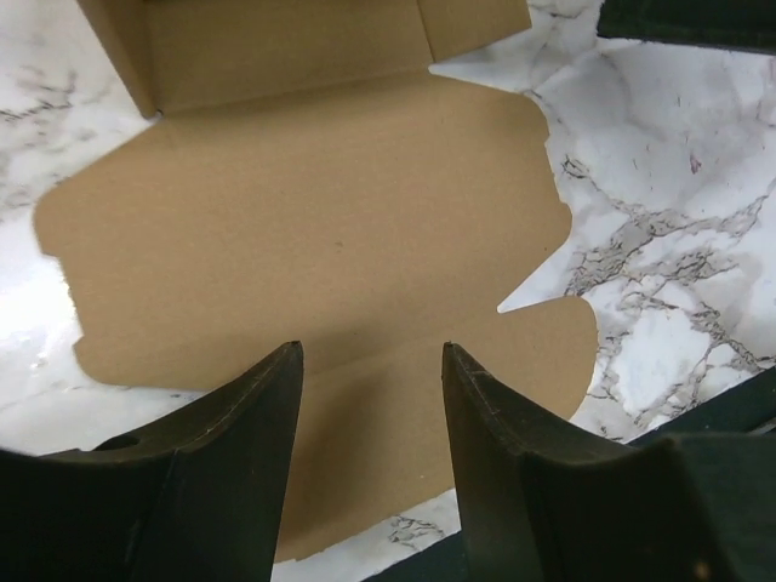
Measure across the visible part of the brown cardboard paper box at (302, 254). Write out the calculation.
Actual size ≈ 18.6 cm
Endpoints: (75, 304), (556, 200)
Size in the image = √((556 - 75)² + (304 - 200)²) = 492 px
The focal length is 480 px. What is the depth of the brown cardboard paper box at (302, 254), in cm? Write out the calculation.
Distance = focal length · actual size / size in the image = 480 · 18.6 / 492 = 18.1 cm
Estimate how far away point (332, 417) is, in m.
0.17
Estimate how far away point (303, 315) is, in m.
0.17
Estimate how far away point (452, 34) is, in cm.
19.3
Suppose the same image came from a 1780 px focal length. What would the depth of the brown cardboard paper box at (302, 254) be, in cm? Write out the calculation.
Distance = focal length · actual size / size in the image = 1780 · 18.6 / 492 = 67.3 cm
